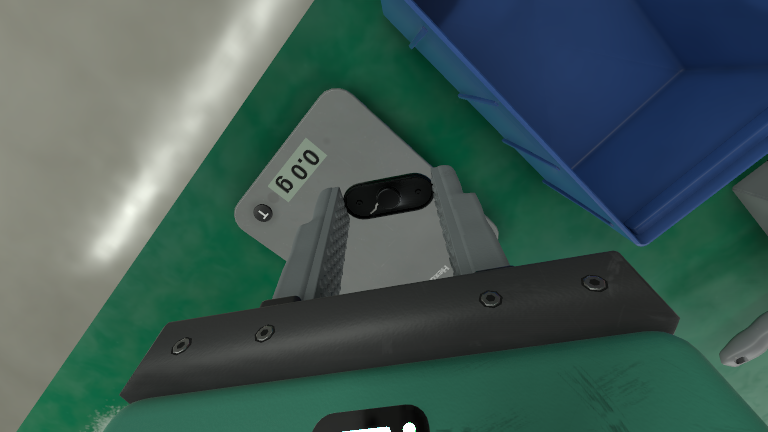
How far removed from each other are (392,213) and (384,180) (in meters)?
0.018

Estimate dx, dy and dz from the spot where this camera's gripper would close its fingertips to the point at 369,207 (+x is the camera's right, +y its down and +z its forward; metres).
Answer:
(-0.009, 0.006, 0.001)

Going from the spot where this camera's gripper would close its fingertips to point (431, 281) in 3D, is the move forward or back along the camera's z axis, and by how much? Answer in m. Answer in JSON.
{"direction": "back", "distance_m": 0.087}

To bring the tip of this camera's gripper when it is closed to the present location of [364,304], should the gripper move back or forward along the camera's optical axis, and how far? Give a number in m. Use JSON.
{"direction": "back", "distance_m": 0.088}

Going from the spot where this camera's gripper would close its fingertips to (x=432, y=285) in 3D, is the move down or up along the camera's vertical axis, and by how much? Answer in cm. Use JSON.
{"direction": "down", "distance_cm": 2.7}

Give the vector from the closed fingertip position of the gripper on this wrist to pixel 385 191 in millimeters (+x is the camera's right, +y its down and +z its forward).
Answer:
(-1, -1, -6)

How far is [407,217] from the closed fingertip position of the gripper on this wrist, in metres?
0.163

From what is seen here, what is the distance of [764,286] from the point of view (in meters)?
0.377

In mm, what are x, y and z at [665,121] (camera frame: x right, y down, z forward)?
(226, -76, 269)

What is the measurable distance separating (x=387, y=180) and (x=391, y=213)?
0.059 feet

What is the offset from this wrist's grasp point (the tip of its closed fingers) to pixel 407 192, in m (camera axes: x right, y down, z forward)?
(0.009, -0.001, -0.003)

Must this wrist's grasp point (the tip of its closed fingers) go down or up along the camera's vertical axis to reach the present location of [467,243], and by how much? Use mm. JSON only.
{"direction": "down", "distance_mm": 19}

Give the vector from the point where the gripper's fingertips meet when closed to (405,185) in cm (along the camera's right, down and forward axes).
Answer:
(0.8, -0.4, -0.5)

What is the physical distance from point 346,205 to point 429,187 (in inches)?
1.62

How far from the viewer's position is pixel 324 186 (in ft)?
1.028

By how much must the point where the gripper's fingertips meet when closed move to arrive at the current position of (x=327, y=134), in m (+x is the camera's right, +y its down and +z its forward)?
(-0.052, -0.061, 0.131)

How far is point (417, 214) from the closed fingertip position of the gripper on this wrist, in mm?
163

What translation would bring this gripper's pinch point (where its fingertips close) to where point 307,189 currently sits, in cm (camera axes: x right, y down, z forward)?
(-7.4, -1.4, 15.0)

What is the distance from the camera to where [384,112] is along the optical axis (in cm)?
30.6

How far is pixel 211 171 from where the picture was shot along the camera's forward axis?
32.6 centimetres
